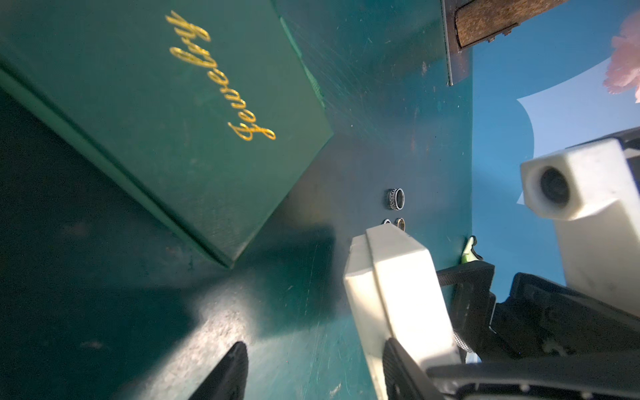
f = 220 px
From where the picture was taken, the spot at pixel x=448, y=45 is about 34.2 cm away.
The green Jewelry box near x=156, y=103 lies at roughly 6.4 cm from the camera.
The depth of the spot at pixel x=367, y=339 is 10.5 cm.
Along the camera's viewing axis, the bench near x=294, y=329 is 14.7 cm out.
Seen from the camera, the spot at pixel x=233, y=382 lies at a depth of 7.4 cm.
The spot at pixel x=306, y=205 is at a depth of 15.1 cm.
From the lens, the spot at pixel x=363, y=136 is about 19.5 cm away.
